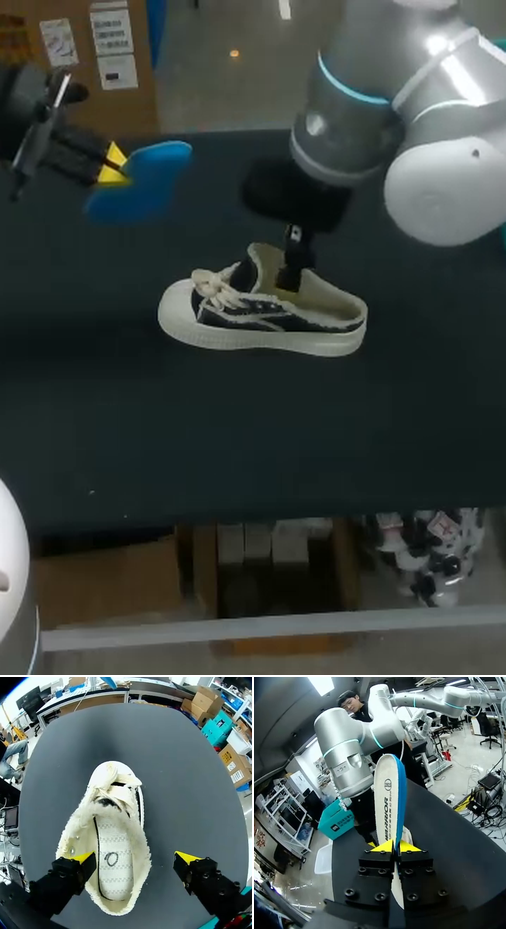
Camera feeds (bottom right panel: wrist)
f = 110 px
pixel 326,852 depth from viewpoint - 98.0 cm.
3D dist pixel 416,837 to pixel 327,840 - 253.1 cm.
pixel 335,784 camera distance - 25.4 cm.
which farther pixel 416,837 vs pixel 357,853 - Pixel 357,853.
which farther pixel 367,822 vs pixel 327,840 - Pixel 327,840.
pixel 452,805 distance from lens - 121.7 cm.
